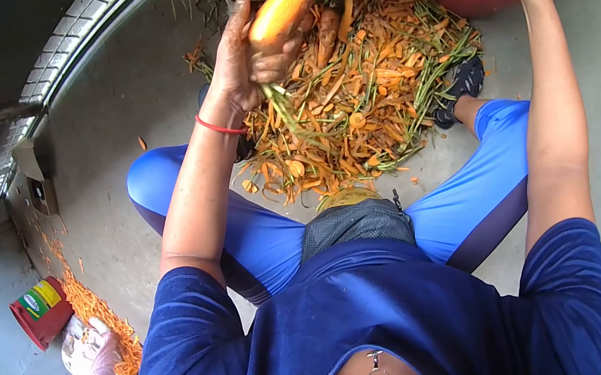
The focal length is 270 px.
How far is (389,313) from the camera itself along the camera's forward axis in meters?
0.212

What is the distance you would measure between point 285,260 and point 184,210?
19.9 cm

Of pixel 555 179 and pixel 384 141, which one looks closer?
pixel 555 179

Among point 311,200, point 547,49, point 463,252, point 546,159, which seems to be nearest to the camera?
point 547,49

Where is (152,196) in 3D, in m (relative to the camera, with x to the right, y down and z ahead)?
(-0.208, 0.017, 0.344)

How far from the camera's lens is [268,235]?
0.443m

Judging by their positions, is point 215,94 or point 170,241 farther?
point 170,241

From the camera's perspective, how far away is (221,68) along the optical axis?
0.254 meters

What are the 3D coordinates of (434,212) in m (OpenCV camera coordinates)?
(0.220, 0.045, 0.413)

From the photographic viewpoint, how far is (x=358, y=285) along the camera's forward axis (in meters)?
0.255

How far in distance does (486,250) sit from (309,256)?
30.4cm

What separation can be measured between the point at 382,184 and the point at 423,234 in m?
0.413

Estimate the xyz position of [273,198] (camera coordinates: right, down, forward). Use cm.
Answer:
(-9.0, 3.6, 89.2)

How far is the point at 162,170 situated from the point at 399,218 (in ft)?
1.203

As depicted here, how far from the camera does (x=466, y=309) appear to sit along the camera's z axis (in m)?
0.183

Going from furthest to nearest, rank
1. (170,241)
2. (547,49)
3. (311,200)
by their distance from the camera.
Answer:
(311,200), (170,241), (547,49)

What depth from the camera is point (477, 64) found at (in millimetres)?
628

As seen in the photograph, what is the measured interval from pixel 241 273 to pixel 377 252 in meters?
0.214

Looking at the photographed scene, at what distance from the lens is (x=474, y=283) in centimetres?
22.1

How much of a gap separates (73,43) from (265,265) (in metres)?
1.240

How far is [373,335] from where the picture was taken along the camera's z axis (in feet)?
0.625

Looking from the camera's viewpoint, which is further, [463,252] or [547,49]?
[463,252]

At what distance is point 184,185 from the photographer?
11.86 inches
